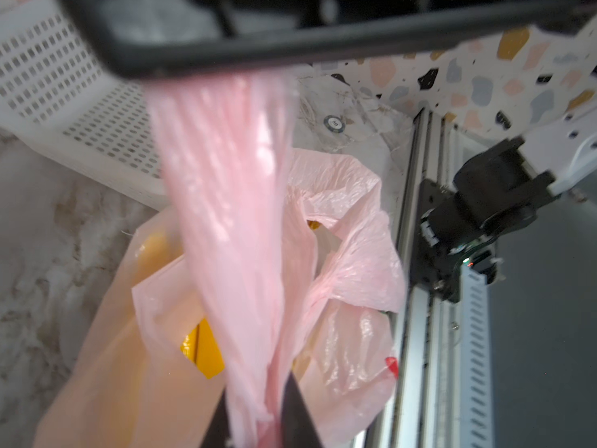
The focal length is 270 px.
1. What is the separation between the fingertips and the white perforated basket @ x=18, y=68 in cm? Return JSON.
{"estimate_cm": 40.1}
